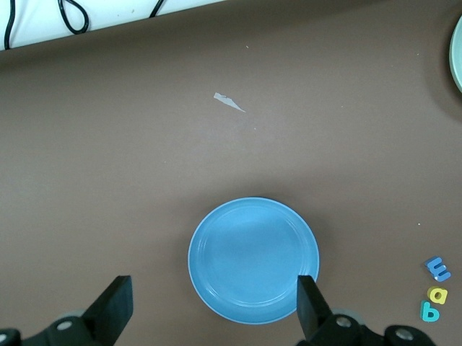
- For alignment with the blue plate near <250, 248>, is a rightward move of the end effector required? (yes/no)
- Yes
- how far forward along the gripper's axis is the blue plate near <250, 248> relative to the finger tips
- Roughly 270 mm
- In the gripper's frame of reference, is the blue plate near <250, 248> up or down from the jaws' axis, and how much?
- Down 75 mm
